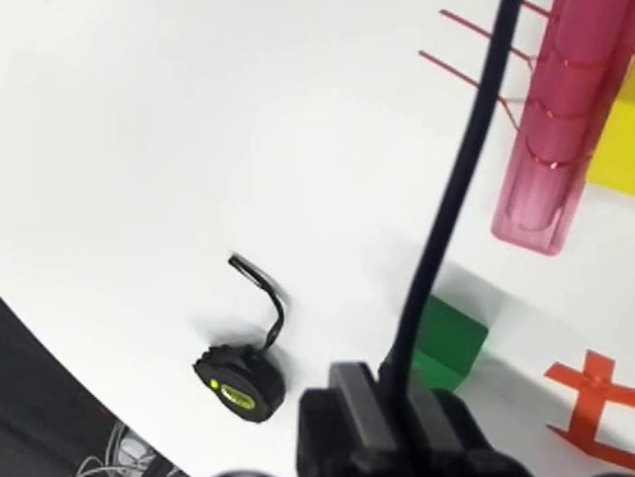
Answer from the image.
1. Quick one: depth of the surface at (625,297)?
about 60.5 centimetres
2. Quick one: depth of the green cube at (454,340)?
about 66.5 centimetres
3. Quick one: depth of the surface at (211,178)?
about 72.6 centimetres
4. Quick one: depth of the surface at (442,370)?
about 66.1 centimetres
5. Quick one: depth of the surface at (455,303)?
about 68.6 centimetres
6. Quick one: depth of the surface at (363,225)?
about 67.9 centimetres
